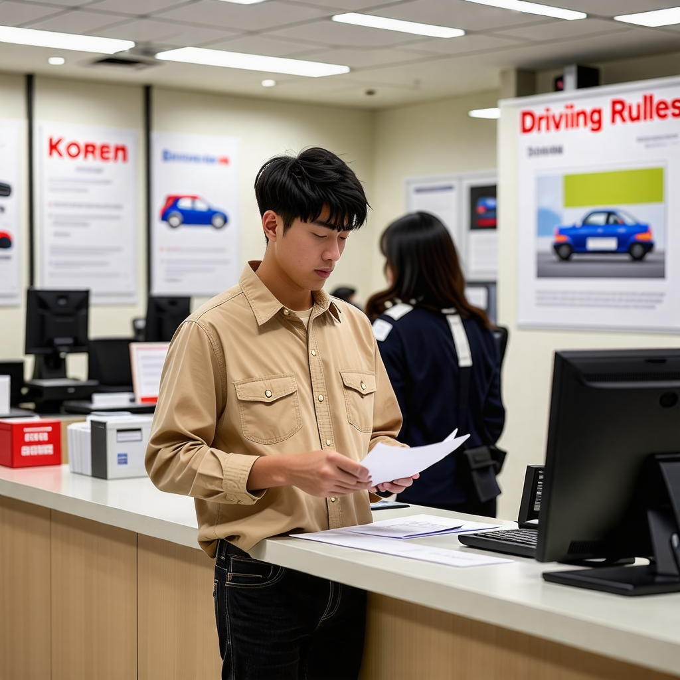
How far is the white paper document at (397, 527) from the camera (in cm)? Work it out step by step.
Endpoints: (344, 529), (463, 522)
Real span ≈ 26.8 cm
Apparent span = √((463 − 344)² + (529 − 522)²) = 119 px
Focal length ≈ 1070 px
Depth = focal length × real span / apparent span = 1070 × 26.8 / 119 = 241.0 cm
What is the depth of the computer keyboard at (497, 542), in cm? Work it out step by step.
Endpoints: (458, 536), (536, 544)
Real span ≈ 16.3 cm
Apparent span = √((536 − 458)² + (544 − 536)²) = 78 px
Depth = focal length × real span / apparent span = 1070 × 16.3 / 78 = 223.6 cm
